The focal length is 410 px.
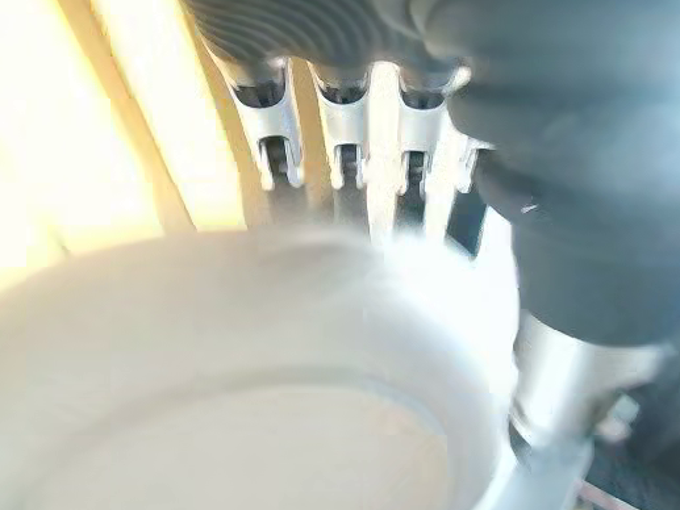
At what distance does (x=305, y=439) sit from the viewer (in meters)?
0.176

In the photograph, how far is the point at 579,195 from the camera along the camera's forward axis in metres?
0.074

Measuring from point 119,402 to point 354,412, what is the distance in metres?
0.098

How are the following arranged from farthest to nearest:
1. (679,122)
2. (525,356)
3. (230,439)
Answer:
(230,439), (525,356), (679,122)

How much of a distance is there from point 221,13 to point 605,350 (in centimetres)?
12.2

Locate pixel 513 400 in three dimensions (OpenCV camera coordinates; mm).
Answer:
(59, 50, 135)

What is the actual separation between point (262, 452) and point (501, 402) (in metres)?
0.106

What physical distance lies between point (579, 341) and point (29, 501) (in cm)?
20.7

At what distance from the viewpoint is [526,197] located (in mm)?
82

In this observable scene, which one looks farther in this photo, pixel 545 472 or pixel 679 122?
pixel 545 472

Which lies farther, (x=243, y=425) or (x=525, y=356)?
(x=243, y=425)

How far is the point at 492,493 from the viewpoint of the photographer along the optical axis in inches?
6.68

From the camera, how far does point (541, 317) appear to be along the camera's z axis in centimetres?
10.6

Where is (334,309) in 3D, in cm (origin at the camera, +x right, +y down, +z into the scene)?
(-0.2, 2.5, 18.3)

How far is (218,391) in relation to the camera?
179 mm

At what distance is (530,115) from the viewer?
0.224ft

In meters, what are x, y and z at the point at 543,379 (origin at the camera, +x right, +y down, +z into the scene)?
(0.061, 0.037, 0.118)

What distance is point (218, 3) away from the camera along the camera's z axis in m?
0.093

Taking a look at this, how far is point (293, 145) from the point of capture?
0.161m

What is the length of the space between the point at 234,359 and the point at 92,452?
65 mm

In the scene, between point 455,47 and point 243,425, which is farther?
point 243,425

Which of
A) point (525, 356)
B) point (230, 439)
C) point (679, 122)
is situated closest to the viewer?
point (679, 122)
